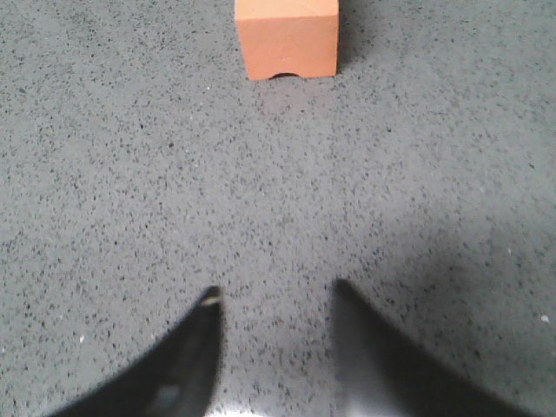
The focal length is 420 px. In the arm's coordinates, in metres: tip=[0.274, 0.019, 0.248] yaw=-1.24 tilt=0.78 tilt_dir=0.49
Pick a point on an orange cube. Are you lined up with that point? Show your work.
Orange cube: at (288, 36)
Going straight down, the gripper lands at: (320, 349)
Error right in the picture ≈ -0.005 m
Error up in the picture ≈ 0.182 m
Picture right, in the arm's axes = (cos(yaw), sin(yaw)) = (cos(-1.24), sin(-1.24)) = (0.325, -0.946)
Picture up, in the arm's axes = (-sin(yaw), cos(yaw)) = (0.946, 0.325)
Move = error right × picture right + error up × picture up = -0.005 × (0.325, -0.946) + 0.182 × (0.946, 0.325) = (0.171, 0.064) m
New position = tip + move = (0.274, 0.019) + (0.171, 0.064) = (0.445, 0.083) m
Length of the move = √(0.171² + 0.064²) = 0.183 m
Lined up (within 0.02 m)? 0.183 ≥ 0.02, so no
